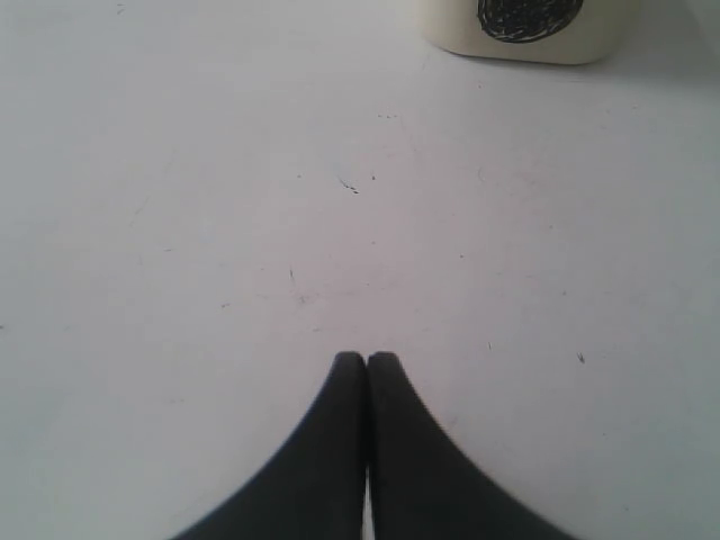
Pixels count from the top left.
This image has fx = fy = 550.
Question: Would you say pixel (52,412) or pixel (600,98) is farther from the camera?
Options: pixel (600,98) | pixel (52,412)
Answer: pixel (600,98)

Question: Pixel (52,302) and pixel (592,213): which one is nearer to the camera?
Options: pixel (592,213) | pixel (52,302)
Answer: pixel (52,302)

Question: Is the distance from the camera to pixel (533,258) smaller than the distance from the camera to pixel (101,368)?
Options: Yes | No
Answer: No

Question: Estimate how far from the lens pixel (173,127) is.
Options: 56.1 centimetres | 33.9 centimetres
Answer: 33.9 centimetres

